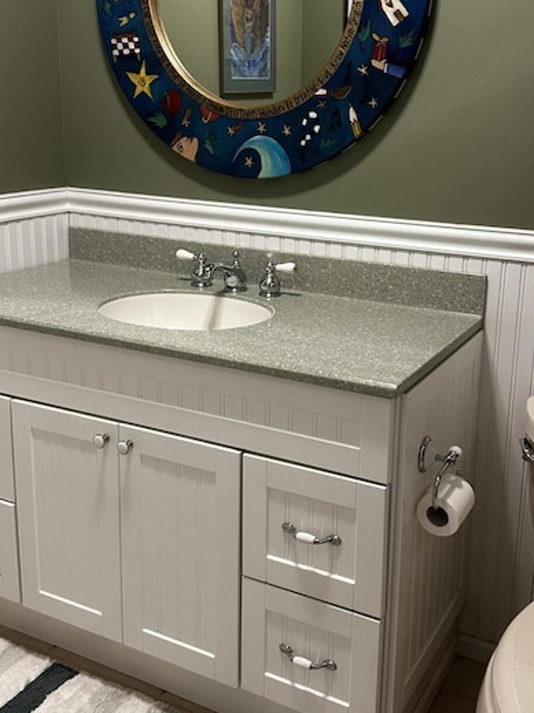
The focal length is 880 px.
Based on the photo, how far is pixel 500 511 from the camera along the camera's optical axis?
6.47 ft

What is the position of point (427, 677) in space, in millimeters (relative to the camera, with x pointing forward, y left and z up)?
(1930, -348, -692)

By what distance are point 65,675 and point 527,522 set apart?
1.08m

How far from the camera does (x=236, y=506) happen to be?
1.67 metres

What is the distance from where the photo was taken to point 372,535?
5.04 feet

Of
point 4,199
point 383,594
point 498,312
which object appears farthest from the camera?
point 4,199

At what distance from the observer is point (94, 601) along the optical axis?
193 centimetres

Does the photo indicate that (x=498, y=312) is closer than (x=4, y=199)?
Yes

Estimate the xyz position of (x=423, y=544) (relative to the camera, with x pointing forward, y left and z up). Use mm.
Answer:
(1709, -303, -362)

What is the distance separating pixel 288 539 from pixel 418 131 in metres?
0.89

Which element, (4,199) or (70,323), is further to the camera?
(4,199)

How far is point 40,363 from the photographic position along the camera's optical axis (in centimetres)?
184

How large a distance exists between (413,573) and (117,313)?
2.85 feet

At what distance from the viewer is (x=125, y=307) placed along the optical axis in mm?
2040

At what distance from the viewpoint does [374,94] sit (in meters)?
1.85

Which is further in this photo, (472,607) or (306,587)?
(472,607)

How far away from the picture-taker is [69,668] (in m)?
2.04

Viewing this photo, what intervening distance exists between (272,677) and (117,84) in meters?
1.45

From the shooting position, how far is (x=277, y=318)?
73.1 inches

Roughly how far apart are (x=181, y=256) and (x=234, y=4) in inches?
23.3

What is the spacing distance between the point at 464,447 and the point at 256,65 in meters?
0.98

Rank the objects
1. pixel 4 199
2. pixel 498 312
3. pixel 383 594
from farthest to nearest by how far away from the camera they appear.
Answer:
pixel 4 199, pixel 498 312, pixel 383 594

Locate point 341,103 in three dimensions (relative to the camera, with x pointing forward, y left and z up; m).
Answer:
(1.89, -0.16, 0.56)
